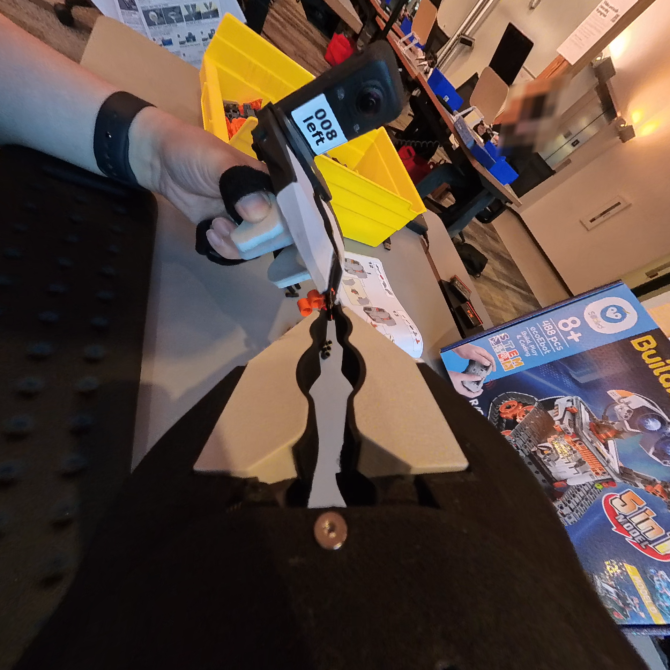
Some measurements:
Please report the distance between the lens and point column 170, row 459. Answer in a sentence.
Along the camera's viewing axis, point column 170, row 459 is 0.066 m out.

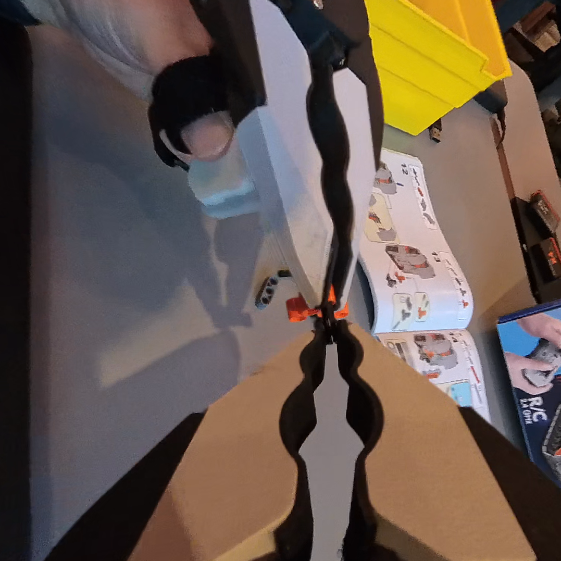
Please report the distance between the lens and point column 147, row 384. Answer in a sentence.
Along the camera's viewing axis, point column 147, row 384 is 0.226 m out.

